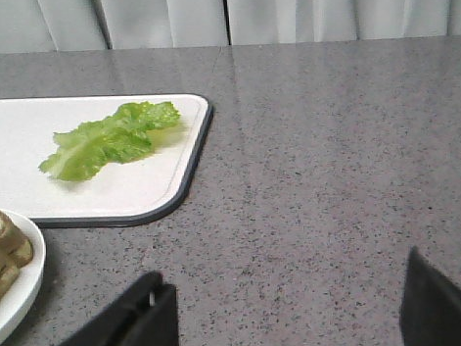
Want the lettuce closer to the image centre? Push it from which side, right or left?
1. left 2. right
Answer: 1. left
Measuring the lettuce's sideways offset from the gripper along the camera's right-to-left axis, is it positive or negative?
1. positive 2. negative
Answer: 1. positive
